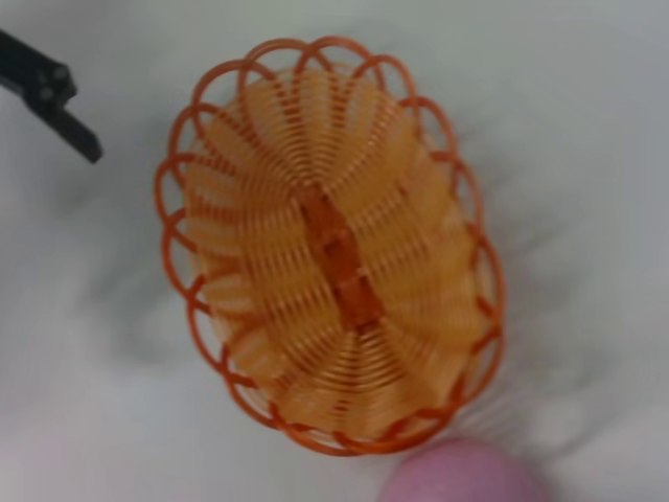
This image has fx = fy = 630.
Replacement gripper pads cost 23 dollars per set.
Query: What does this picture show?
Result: An empty woven basket sits on a pale surface, with part of a rounded pink object at the bottom edge and a dark gripper part at the upper left.
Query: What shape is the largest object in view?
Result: Oval, with a looped rim
Query: Checking: how far is the spot at [21, 313] from my camera right now?
Result: Looks like 11.7 in.
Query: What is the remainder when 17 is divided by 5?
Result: The remainder is 2.
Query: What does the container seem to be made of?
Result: Woven wicker or wicker-like plastic
Query: is the spot at [643, 383] more distant from the lens than the spot at [547, 184]
Result: nope
Query: How far is the basket @ [335, 245] from where the picture was taken?
Result: 10.2 in, roughly.
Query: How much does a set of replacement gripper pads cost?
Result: A set of replacement gripper pads costs 23 dollars.
